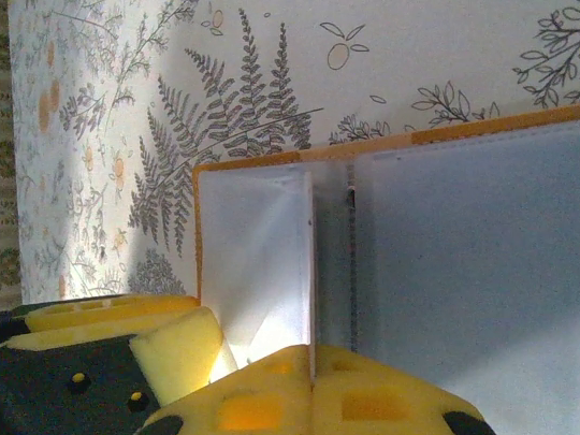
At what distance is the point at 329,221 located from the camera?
0.410 ft

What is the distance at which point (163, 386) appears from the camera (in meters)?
0.127

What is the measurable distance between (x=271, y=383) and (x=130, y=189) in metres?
0.201

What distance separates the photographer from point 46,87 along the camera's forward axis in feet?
1.257

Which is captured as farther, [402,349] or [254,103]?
[254,103]

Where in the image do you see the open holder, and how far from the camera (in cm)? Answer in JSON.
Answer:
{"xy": [497, 254], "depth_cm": 8.8}

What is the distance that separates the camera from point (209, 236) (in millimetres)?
171

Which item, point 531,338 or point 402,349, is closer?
point 531,338

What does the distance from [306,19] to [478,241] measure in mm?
90

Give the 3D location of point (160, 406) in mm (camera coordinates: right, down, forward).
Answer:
(-38, 56, 126)

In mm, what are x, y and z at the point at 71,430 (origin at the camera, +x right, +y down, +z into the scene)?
(-58, 57, 114)

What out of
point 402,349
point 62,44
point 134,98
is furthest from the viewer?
point 62,44

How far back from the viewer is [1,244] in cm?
55.1

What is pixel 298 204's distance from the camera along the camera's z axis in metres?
0.130

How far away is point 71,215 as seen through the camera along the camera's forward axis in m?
0.339

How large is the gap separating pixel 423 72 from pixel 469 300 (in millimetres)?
57

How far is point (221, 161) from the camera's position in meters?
0.176

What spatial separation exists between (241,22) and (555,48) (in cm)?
11.5
